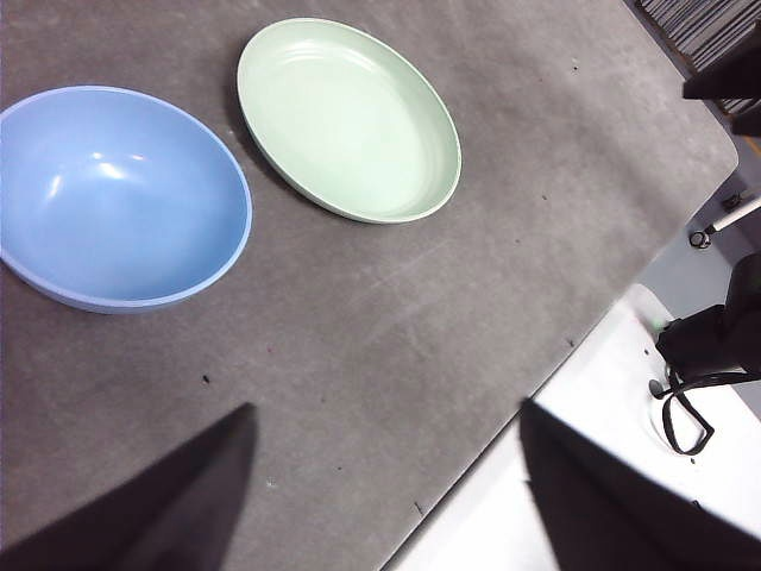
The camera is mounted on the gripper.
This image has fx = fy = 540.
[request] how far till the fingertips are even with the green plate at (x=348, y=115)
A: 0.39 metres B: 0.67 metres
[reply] A: 0.39 metres
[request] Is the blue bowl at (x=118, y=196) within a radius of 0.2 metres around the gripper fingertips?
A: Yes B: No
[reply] B: No
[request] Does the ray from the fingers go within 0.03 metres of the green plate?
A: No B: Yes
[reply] A: No
